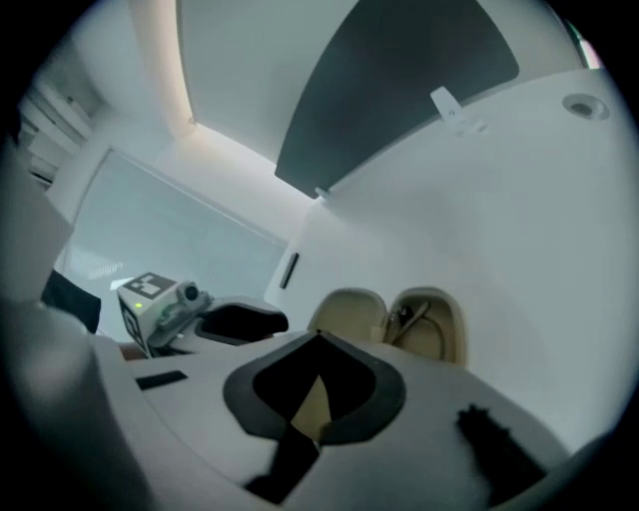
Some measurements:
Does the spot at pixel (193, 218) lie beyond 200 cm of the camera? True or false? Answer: false
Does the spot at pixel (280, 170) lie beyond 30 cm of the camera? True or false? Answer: true
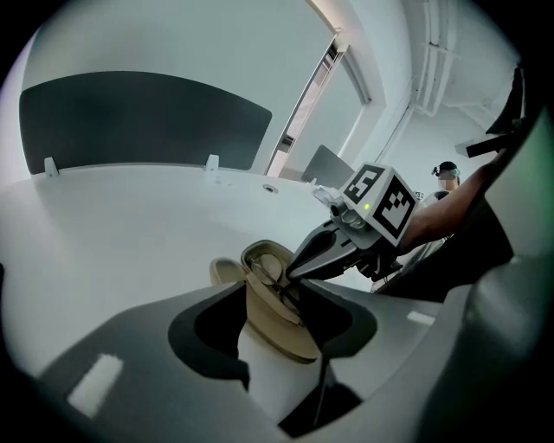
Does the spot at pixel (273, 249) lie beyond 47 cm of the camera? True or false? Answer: false
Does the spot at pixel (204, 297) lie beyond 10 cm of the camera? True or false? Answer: false
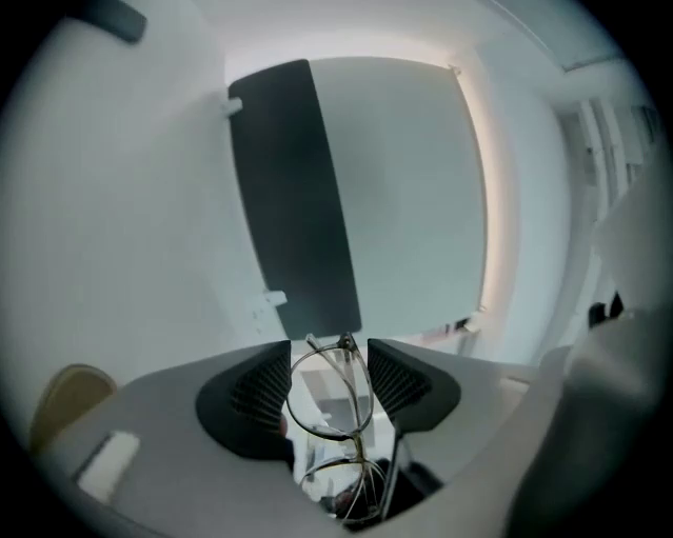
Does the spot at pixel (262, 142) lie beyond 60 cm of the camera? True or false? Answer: false
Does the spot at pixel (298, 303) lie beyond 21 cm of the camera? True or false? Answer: true
